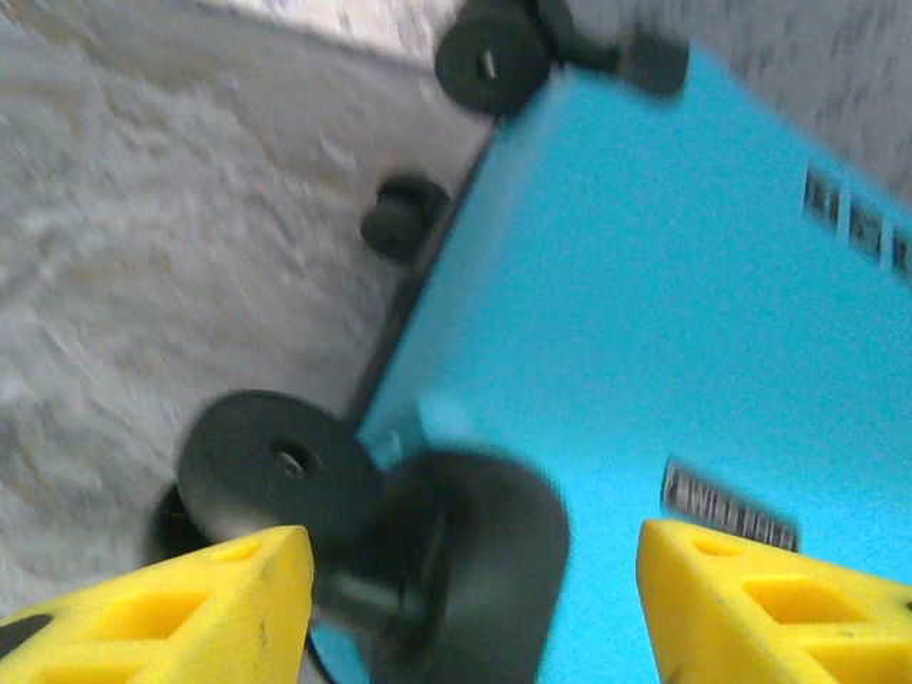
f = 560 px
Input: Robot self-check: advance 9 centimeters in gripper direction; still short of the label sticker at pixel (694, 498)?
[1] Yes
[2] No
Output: 2
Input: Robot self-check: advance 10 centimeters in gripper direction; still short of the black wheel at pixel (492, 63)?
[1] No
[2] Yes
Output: 2
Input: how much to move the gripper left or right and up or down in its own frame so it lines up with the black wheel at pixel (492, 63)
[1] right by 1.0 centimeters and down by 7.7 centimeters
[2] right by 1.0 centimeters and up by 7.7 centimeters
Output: 2
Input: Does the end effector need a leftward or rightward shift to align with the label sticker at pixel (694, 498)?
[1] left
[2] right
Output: 2
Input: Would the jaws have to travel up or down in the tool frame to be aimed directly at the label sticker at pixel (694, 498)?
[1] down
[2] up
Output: 1
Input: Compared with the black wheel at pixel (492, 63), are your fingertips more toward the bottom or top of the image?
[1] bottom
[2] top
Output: 1
